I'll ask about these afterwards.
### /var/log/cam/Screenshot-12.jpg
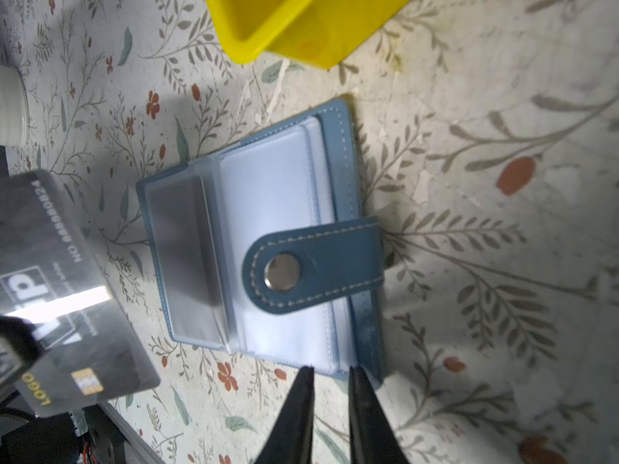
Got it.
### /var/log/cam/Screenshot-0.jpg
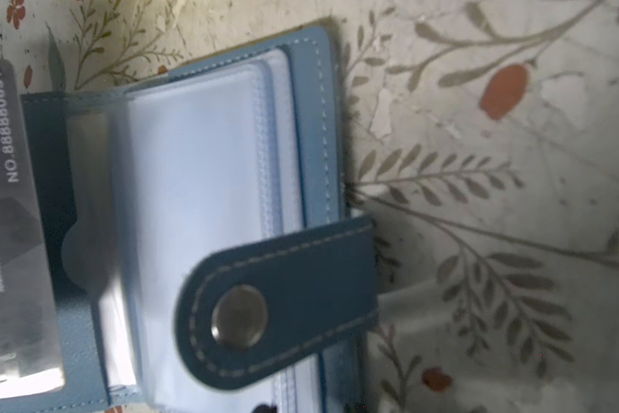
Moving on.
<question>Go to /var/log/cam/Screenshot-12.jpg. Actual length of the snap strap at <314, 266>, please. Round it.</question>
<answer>4 centimeters</answer>
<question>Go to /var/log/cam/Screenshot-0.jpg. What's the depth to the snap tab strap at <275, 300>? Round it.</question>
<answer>7 centimeters</answer>
